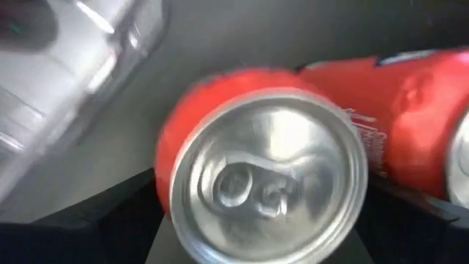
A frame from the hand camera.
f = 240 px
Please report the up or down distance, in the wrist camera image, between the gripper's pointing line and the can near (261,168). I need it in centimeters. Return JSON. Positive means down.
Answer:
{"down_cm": -2.2}
